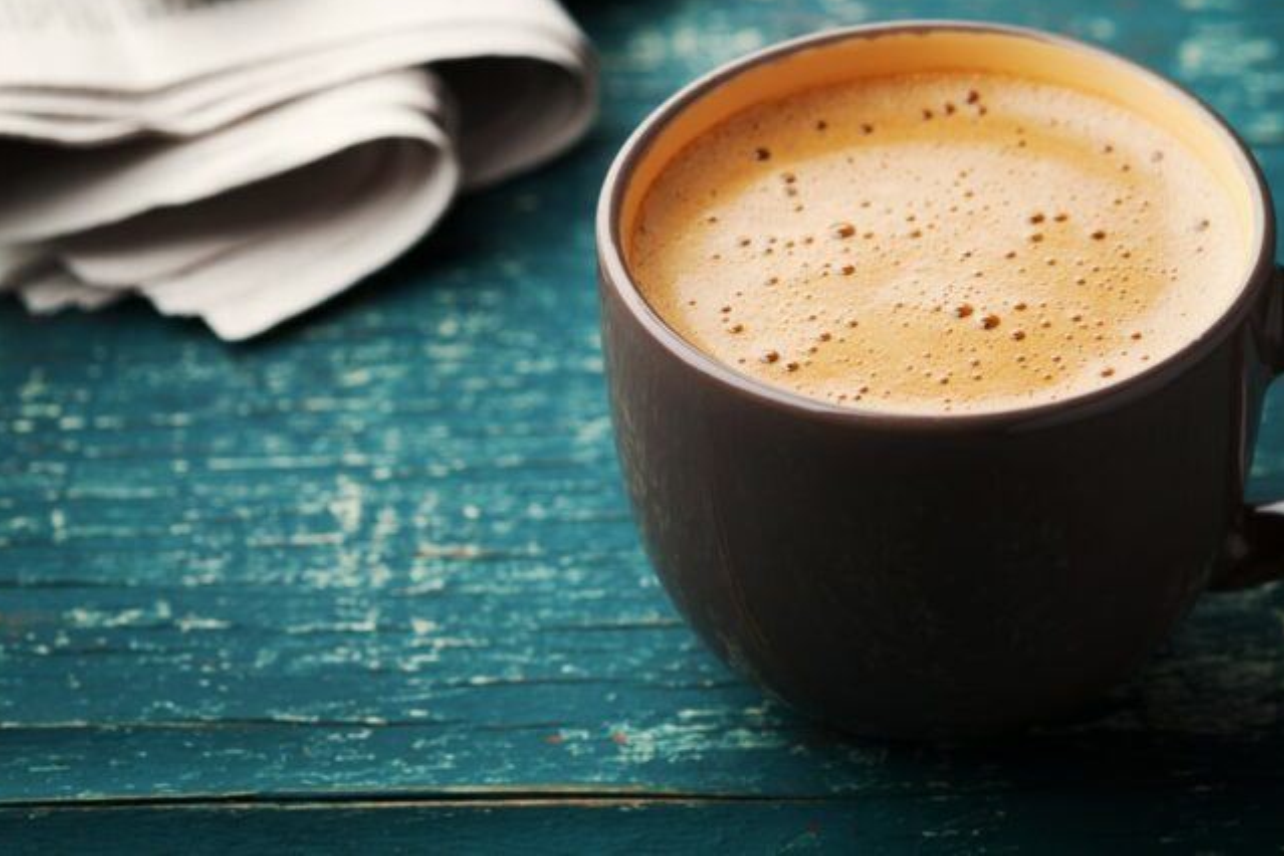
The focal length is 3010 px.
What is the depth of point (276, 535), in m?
0.445
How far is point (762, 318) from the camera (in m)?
0.389
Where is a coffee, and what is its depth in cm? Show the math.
Pixel: (937, 242)
Opposite edges: (629, 242), (1250, 242)
Size in pixels = 1250 - 629 = 621 px
Physical size ≈ 8.3 cm
Distance from the camera = focal length × physical size / size in pixels = 3010 × 8.3 / 621 = 40.2 cm
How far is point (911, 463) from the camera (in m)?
0.356
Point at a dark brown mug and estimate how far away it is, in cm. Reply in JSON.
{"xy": [995, 493], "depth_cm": 35.8}
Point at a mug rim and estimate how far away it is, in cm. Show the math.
Pixel: (915, 418)
Opposite edges: (595, 226), (1270, 274)
Size in pixels = √((1270 - 595)² + (274 - 226)²) = 677 px
Physical size ≈ 8.3 cm
Distance from the camera = focal length × physical size / size in pixels = 3010 × 8.3 / 677 = 36.9 cm
